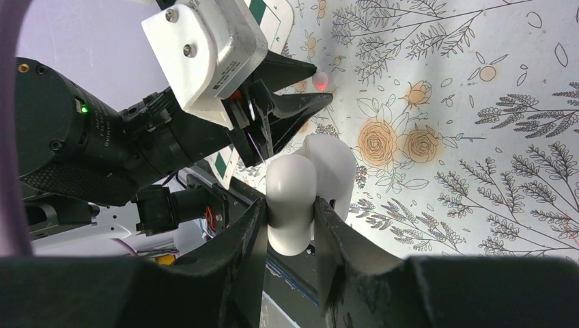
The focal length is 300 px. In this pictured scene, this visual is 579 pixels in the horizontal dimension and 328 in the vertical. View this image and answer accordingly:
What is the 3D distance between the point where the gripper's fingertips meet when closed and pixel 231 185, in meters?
0.38

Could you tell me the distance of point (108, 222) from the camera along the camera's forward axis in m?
0.45

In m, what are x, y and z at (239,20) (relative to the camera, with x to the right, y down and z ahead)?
(-0.024, -0.066, 0.132)

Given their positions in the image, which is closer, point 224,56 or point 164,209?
point 224,56

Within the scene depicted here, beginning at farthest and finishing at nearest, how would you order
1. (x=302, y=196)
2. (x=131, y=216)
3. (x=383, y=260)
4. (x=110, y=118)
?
(x=131, y=216)
(x=110, y=118)
(x=302, y=196)
(x=383, y=260)

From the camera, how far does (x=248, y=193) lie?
467mm

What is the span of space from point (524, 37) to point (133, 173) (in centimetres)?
25.9

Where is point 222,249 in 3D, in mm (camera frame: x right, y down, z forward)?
(-19, 23, 82)

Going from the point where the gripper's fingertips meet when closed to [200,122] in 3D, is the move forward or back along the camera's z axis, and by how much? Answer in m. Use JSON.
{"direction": "forward", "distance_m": 0.054}

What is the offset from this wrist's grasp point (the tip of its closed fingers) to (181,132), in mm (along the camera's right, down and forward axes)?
(-75, -43, 54)

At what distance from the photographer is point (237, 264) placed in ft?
0.23

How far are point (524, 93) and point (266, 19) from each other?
0.29m

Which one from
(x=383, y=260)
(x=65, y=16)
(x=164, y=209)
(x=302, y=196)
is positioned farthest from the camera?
(x=65, y=16)

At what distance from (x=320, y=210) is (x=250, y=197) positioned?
0.35m

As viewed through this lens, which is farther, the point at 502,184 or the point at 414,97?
the point at 414,97

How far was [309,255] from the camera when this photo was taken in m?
0.36

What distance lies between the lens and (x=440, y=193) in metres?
0.22

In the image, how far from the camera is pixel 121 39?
27.75 inches

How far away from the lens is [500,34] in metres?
0.18

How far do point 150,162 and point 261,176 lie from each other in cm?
22.4

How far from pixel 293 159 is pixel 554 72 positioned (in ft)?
0.50

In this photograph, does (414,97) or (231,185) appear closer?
(414,97)

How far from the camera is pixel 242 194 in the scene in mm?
482

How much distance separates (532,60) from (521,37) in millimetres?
15

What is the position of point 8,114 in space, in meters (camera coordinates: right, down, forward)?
(-0.120, -0.022, 0.123)

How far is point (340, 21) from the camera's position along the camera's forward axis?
271 mm

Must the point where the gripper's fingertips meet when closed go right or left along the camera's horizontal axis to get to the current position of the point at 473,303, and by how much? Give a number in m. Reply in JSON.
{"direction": "right", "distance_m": 0.020}
